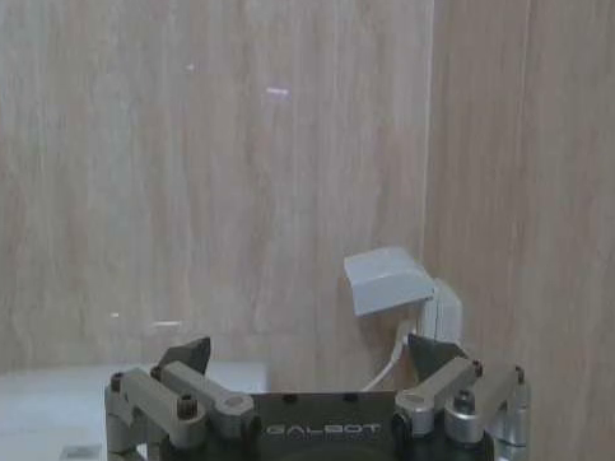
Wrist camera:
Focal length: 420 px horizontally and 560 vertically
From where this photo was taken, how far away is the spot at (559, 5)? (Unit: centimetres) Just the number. 41.9
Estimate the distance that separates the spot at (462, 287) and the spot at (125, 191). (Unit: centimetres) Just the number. 53.1
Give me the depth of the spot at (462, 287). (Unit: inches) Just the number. 23.4
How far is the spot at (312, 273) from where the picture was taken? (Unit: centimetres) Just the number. 71.3
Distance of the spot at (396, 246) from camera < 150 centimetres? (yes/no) Yes
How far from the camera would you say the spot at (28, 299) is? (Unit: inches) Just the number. 26.6
